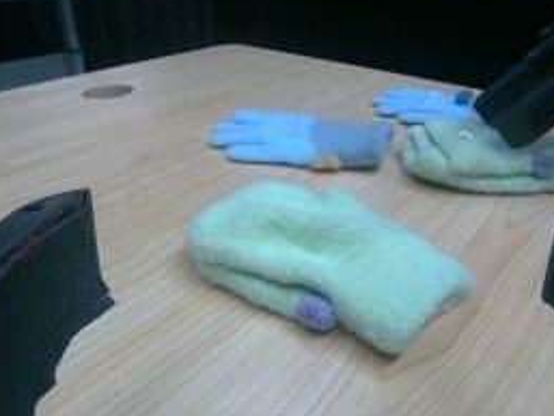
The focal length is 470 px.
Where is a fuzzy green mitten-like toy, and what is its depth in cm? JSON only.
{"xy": [292, 244], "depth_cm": 19.7}
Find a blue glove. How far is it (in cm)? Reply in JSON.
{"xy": [266, 136], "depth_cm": 33.1}
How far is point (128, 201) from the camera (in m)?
0.269
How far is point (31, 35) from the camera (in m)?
1.684
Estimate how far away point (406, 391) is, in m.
0.155
